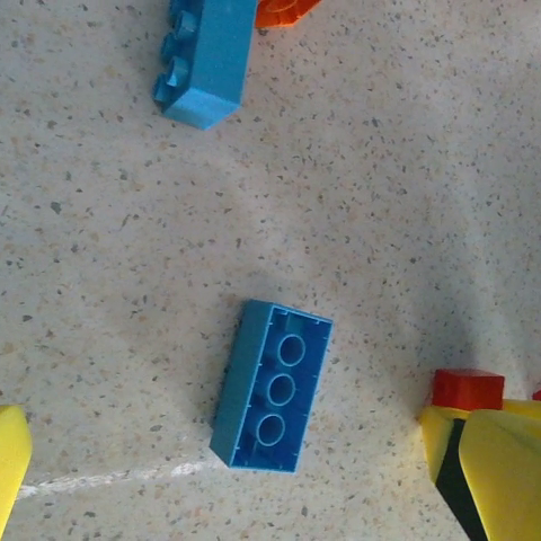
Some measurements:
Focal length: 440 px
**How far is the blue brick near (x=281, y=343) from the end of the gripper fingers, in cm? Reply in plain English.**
Close to 8.1 cm.

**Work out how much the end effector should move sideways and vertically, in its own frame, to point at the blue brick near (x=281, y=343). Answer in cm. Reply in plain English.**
It's 1.4 cm to the right and 3.1 cm down in the gripper's frame.

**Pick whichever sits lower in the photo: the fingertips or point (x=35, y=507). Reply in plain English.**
Point (x=35, y=507) is lower in the photo.

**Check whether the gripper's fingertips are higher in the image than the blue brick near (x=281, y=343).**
No.

